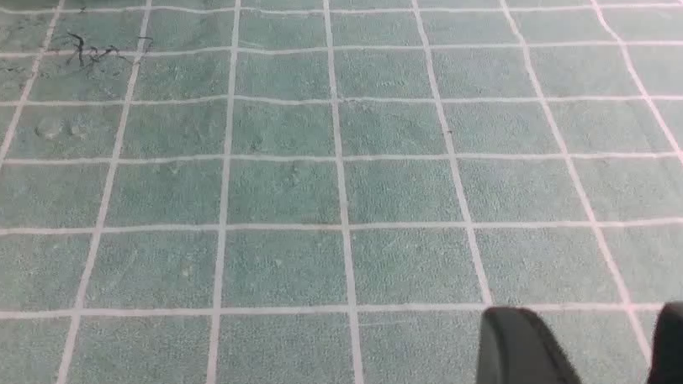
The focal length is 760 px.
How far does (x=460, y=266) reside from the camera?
0.285 meters

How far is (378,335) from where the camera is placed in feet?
0.858

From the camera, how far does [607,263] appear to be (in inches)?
11.39

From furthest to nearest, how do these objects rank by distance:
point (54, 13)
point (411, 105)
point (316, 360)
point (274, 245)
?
point (54, 13), point (411, 105), point (274, 245), point (316, 360)

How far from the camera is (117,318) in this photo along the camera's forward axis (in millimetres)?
262

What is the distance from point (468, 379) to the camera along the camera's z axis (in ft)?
0.827

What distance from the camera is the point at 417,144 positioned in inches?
13.07

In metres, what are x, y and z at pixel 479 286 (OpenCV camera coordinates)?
(0.049, 0.034, 0.279)

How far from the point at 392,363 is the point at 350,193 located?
8.0 centimetres

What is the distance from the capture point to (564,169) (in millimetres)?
325

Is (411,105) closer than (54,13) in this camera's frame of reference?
Yes

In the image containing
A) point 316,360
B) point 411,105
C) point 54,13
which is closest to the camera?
point 316,360

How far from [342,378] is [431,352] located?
0.032m

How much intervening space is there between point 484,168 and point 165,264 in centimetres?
13.7

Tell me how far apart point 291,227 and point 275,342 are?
2.07 inches

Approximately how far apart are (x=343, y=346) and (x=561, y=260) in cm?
9.1

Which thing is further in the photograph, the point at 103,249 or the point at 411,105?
the point at 411,105

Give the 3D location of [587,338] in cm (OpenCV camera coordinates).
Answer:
(8.3, 5.0, 26.6)

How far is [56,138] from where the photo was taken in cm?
32.6

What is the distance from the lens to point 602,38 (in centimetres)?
39.5

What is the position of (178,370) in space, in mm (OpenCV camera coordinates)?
(-53, 59, 248)
